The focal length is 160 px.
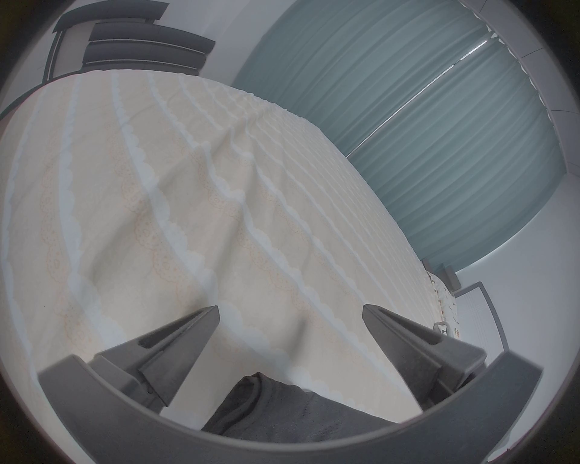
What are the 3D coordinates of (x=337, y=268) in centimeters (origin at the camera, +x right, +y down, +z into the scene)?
(7.1, 5.5, 22.7)

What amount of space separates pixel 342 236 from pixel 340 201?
13.5 cm

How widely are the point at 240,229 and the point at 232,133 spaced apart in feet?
0.621

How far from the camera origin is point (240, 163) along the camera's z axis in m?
0.205

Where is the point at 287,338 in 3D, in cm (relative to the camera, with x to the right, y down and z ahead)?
(-0.2, 9.4, 12.3)

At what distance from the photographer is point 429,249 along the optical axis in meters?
1.314

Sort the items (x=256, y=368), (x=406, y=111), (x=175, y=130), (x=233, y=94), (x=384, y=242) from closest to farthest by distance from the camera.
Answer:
(x=256, y=368) → (x=175, y=130) → (x=233, y=94) → (x=384, y=242) → (x=406, y=111)

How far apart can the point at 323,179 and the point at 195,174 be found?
0.335 meters

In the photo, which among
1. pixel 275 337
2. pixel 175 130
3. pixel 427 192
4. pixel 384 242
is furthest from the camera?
pixel 427 192

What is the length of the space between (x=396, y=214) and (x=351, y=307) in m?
1.508

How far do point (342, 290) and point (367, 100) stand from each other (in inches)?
62.88

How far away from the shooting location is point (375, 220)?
0.573 meters

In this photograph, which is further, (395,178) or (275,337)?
(395,178)

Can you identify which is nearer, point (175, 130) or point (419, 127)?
point (175, 130)

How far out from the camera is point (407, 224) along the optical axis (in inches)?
52.34

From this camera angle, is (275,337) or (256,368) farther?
(275,337)

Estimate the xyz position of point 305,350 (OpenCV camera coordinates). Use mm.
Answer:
(15, 111, 126)

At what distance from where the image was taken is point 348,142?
1271 millimetres

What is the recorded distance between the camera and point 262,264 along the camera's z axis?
0.489 feet

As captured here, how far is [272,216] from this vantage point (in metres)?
0.194

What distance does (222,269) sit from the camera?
0.394 ft

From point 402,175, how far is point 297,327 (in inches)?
61.84

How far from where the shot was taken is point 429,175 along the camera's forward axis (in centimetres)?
106.2
